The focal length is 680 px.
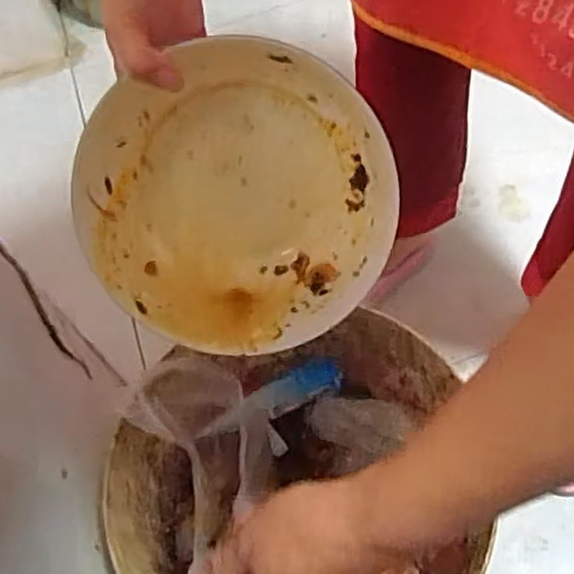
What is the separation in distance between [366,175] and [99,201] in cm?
18.1

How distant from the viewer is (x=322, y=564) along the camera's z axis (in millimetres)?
297

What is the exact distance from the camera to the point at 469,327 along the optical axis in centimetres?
92.7

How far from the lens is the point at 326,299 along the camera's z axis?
47.6cm

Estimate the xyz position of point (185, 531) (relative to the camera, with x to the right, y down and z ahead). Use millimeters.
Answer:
(-100, 241, 667)

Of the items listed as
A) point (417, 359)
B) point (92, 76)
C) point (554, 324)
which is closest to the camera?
point (554, 324)

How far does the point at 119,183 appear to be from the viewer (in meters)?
0.475

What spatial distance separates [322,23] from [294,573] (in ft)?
4.901

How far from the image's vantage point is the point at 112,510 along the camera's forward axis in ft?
1.704

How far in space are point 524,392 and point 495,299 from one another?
0.752m

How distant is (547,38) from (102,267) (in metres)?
0.357

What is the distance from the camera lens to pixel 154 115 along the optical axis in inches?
18.29

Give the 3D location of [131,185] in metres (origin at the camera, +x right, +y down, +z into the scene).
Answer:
(-0.110, -0.072, 0.484)

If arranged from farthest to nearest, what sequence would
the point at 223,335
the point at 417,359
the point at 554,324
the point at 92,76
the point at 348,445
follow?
1. the point at 92,76
2. the point at 348,445
3. the point at 417,359
4. the point at 223,335
5. the point at 554,324

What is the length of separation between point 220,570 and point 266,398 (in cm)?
29.8

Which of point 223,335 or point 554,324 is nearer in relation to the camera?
point 554,324

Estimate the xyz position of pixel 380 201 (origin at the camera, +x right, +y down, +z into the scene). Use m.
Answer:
(0.062, -0.056, 0.448)

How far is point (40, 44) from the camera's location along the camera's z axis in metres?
1.351

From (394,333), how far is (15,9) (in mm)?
1103

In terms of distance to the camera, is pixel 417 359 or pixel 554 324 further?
pixel 417 359

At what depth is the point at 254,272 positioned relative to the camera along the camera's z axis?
0.510 metres

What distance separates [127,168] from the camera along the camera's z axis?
0.479 metres

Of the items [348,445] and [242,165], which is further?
[348,445]
